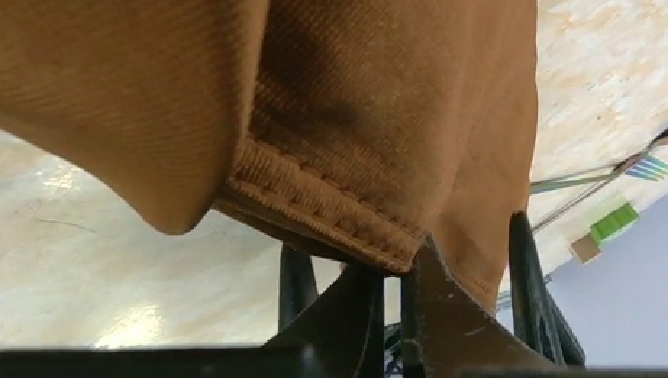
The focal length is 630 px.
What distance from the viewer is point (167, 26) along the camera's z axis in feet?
0.25

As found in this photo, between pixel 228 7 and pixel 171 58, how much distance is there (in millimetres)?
10

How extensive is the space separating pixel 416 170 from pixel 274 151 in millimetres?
29

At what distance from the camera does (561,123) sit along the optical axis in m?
0.28

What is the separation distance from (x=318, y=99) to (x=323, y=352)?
38 mm

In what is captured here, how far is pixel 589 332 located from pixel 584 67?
0.71 m

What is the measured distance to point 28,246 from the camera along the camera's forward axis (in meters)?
0.16

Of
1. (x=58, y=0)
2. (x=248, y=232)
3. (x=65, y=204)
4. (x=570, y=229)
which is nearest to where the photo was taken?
(x=58, y=0)

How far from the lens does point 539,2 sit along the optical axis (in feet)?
0.57

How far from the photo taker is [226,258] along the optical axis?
9.12 inches

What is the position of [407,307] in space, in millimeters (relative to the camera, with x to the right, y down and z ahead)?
(11, 18, 95)

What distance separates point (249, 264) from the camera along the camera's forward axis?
9.78 inches

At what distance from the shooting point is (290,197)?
9.8 cm

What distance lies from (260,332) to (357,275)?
0.815ft

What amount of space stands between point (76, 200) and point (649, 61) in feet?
0.80

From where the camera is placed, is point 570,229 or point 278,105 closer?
point 278,105

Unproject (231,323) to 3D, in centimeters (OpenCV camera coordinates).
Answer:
(-4.7, 6.3, 30.5)

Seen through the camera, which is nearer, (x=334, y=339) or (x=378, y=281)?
(x=334, y=339)

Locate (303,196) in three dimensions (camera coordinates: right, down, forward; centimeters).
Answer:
(-0.4, 0.1, 9.9)

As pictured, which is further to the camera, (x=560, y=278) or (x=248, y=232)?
(x=560, y=278)

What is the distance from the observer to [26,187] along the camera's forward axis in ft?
0.47

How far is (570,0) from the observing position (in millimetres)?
183

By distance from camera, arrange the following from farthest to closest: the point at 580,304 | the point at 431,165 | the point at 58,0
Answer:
1. the point at 580,304
2. the point at 431,165
3. the point at 58,0
